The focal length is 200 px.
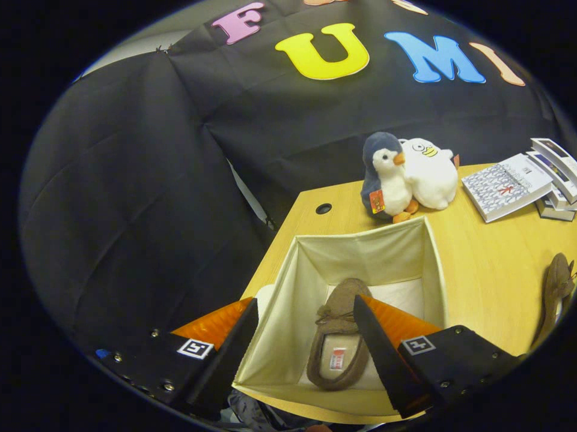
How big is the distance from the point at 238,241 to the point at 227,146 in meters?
0.52

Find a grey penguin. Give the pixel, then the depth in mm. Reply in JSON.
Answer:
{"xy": [387, 177], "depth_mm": 382}

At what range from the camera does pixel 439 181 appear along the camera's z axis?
0.34 metres

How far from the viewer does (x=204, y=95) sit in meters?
0.67

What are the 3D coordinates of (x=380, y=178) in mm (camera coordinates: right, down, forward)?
(200, -97, 393)

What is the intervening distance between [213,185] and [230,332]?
820 mm

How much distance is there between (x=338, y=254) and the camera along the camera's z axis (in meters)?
0.28

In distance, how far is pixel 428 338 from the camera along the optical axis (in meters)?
0.06

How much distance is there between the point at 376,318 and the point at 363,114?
72.4cm

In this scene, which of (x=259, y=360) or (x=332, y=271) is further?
(x=332, y=271)

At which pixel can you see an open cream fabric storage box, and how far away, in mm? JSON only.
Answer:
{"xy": [300, 270], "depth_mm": 274}

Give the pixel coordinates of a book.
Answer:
(506, 186)

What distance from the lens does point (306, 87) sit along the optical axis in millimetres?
574

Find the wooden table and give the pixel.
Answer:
[486,264]

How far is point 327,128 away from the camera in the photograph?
664 mm

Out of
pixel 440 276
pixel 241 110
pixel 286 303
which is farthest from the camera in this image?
pixel 241 110

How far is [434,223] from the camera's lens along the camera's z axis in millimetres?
364

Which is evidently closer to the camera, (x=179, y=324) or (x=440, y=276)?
(x=440, y=276)

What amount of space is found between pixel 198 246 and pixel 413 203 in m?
0.79

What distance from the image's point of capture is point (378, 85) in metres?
0.48

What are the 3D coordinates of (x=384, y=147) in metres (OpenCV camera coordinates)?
(0.191, -0.163, 0.346)
